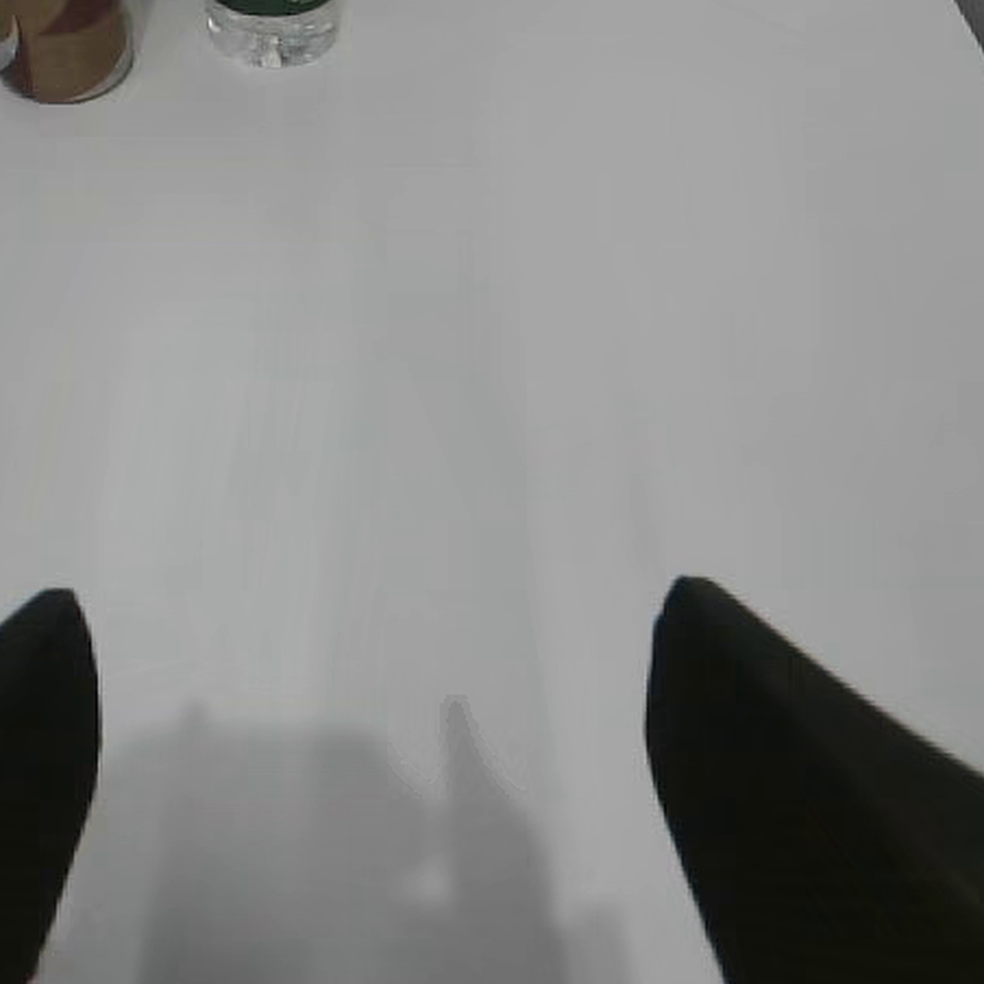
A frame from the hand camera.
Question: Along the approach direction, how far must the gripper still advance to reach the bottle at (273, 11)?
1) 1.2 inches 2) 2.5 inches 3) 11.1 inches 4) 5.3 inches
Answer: 3) 11.1 inches

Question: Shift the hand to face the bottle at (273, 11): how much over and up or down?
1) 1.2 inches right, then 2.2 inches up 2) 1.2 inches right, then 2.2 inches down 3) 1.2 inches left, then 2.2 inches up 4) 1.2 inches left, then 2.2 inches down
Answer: 3) 1.2 inches left, then 2.2 inches up

